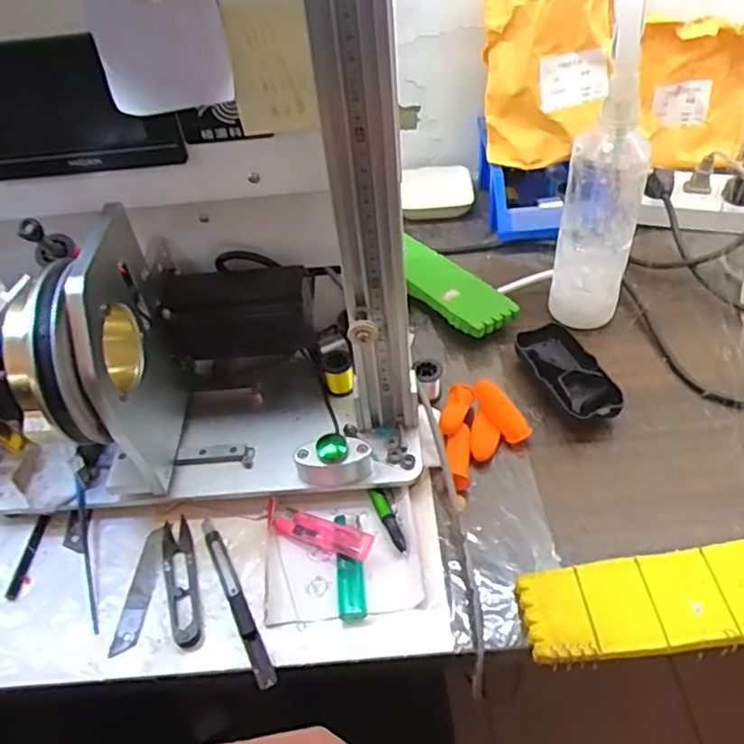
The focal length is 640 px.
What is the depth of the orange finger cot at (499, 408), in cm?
53.4
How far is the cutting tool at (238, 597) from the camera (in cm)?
46.1
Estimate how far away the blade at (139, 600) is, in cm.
47.5
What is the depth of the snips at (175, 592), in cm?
47.3
